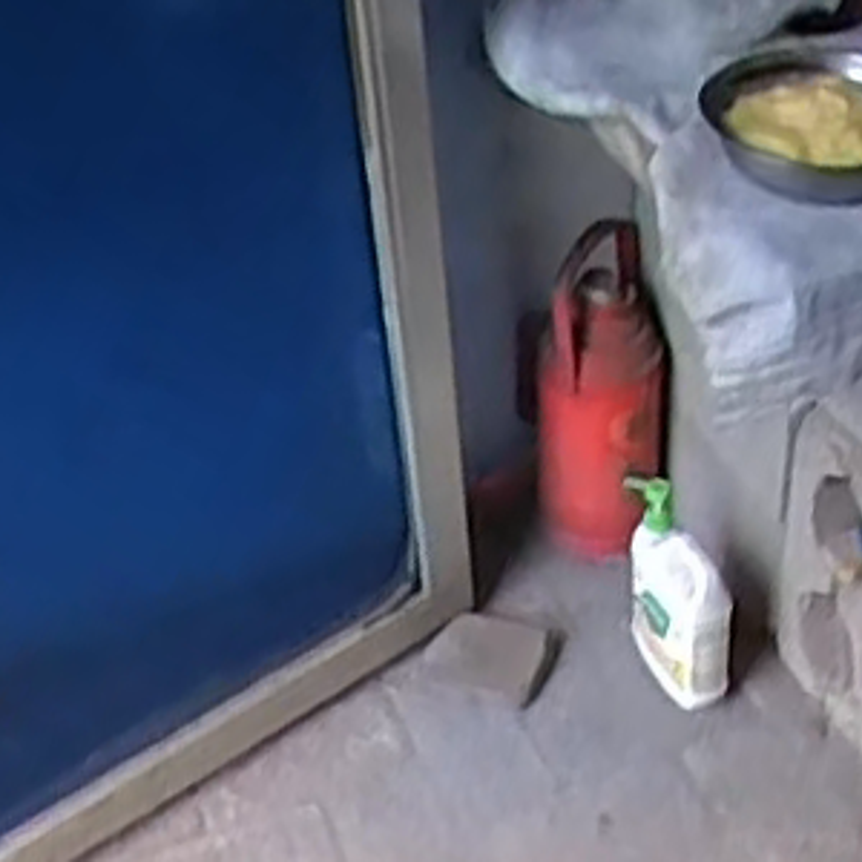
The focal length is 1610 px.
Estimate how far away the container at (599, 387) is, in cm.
193.7
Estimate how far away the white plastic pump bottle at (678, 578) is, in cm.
179.1
